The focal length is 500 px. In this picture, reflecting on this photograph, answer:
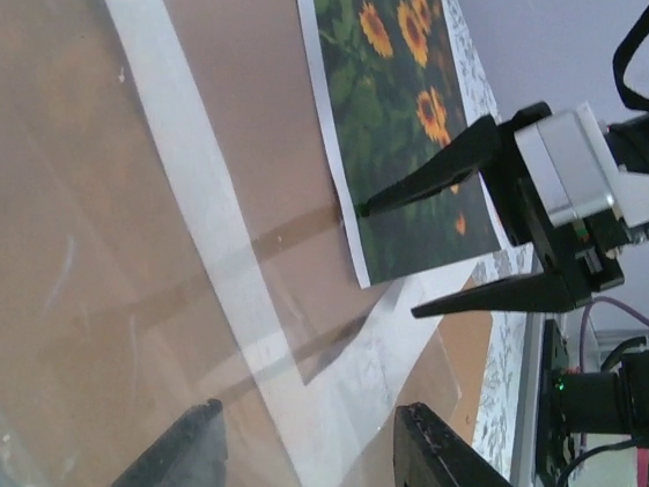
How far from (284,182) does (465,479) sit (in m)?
0.183

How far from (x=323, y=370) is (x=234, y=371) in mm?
57

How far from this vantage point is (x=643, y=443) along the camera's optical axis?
1.560 ft

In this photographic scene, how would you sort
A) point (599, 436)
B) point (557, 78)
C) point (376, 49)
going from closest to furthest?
point (376, 49)
point (599, 436)
point (557, 78)

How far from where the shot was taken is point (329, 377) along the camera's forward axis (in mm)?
232

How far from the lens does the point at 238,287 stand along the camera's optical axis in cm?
19.6

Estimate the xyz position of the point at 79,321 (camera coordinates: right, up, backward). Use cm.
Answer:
(-7.1, -2.2, -14.1)

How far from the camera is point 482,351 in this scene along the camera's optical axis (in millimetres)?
412

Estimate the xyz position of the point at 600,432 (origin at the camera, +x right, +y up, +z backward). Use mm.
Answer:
(274, -188, -507)

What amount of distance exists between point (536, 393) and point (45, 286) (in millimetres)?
493

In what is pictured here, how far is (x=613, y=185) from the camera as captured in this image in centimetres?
19.6

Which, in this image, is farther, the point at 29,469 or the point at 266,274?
the point at 266,274

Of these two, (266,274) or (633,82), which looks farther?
(633,82)

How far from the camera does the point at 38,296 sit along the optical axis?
13.2 centimetres

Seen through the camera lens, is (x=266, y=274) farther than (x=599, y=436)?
No

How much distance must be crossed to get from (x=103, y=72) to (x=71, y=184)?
0.042m

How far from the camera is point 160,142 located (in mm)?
177

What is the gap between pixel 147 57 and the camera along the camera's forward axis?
17.9 cm

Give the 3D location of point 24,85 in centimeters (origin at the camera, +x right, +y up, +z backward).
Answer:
(-8.7, 4.6, -14.0)

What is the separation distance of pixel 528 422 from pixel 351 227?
326 mm

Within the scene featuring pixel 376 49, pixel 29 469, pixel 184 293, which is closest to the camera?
pixel 29 469

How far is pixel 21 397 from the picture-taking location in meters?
0.124

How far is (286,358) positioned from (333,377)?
0.034 m
